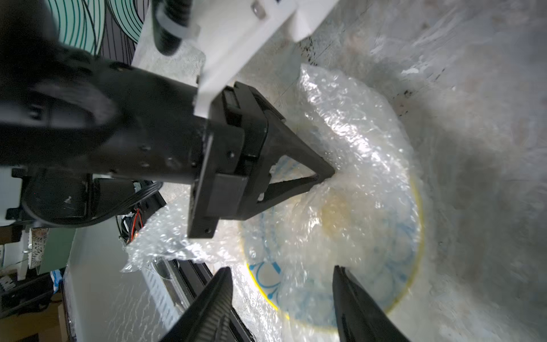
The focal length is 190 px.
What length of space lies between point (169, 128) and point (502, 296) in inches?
8.31

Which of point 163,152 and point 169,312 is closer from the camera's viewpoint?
point 163,152

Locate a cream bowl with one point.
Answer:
(385,236)

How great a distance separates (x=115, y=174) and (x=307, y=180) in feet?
0.375

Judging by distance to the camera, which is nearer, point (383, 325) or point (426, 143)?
point (383, 325)

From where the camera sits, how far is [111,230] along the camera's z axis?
0.433 meters

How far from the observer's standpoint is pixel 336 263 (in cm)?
13.3

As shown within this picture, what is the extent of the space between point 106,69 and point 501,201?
22.7cm

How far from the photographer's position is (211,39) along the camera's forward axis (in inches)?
3.06

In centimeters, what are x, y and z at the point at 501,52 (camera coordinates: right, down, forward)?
(14.9, -7.2, 12.7)

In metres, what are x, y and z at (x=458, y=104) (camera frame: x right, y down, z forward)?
(0.129, -0.043, 0.136)

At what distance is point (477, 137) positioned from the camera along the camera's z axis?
0.423 feet

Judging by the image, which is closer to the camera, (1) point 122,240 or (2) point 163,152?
(2) point 163,152

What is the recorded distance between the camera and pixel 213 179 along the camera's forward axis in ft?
0.301

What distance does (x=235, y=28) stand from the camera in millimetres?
74

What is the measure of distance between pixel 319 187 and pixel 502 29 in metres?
0.157

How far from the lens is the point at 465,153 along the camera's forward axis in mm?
132

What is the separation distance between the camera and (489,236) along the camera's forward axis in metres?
0.122
